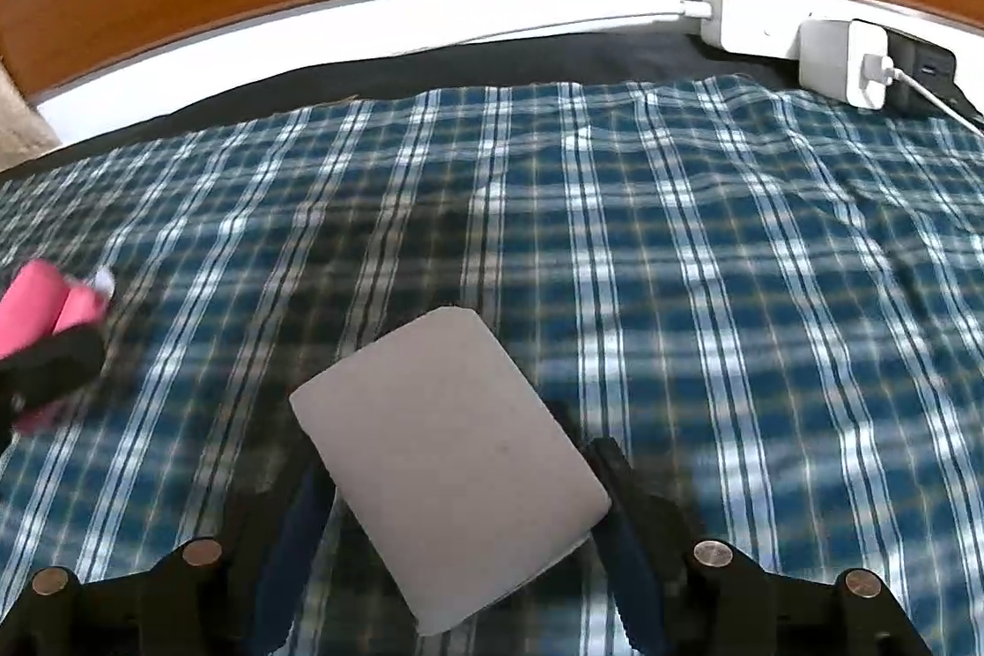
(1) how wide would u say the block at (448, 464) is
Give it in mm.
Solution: 43
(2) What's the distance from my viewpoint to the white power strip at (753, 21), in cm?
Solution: 23.6
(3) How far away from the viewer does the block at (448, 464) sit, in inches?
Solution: 3.9
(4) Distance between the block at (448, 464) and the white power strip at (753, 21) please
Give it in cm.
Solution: 28.4
